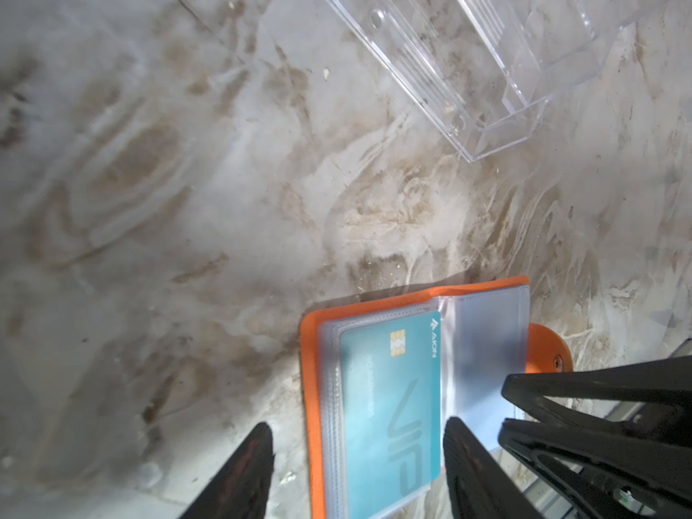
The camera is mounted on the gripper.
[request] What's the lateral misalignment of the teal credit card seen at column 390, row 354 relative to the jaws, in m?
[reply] right by 0.016 m
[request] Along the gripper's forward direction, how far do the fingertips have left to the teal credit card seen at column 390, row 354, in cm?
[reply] 4.1 cm
